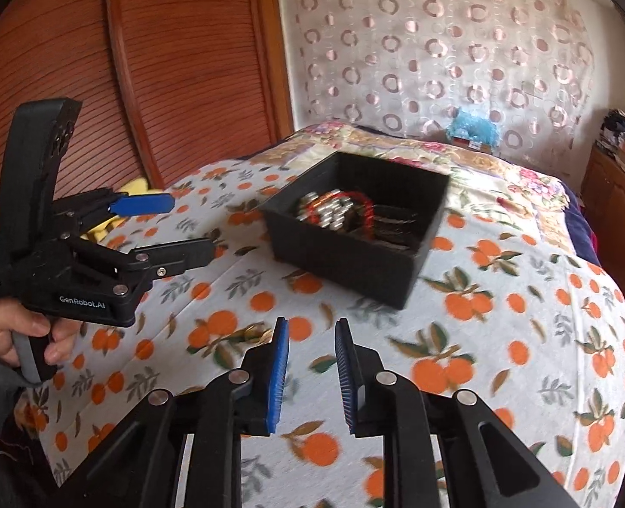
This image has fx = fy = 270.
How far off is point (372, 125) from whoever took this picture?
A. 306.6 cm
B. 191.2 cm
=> B. 191.2 cm
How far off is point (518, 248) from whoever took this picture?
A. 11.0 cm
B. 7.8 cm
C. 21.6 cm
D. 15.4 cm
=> C. 21.6 cm
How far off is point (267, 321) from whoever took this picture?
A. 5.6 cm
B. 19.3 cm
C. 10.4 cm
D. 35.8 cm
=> B. 19.3 cm
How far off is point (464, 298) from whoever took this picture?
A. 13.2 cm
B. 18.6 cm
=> B. 18.6 cm
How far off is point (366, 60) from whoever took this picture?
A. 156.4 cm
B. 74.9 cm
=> A. 156.4 cm
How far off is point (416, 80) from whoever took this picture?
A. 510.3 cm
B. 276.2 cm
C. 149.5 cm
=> C. 149.5 cm
